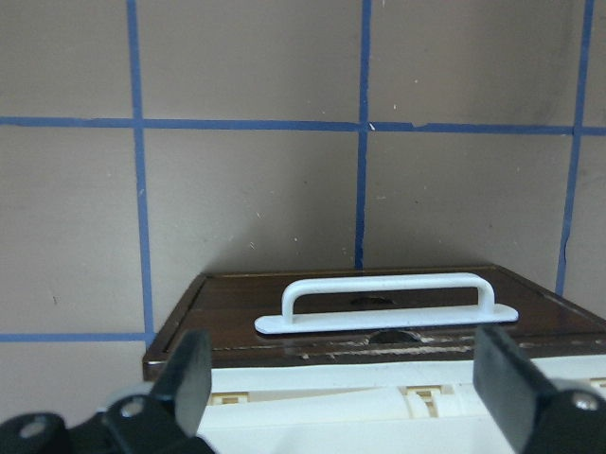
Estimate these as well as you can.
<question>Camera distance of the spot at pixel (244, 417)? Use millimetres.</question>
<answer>About 246 millimetres</answer>
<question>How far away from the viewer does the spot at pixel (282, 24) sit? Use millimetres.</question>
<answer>About 460 millimetres</answer>
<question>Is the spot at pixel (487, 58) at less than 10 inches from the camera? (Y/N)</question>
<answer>N</answer>
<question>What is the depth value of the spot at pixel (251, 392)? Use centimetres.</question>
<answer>About 27.0 centimetres</answer>
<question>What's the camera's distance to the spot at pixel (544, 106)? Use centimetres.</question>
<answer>About 49.1 centimetres</answer>
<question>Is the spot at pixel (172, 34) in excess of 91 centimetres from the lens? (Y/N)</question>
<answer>N</answer>
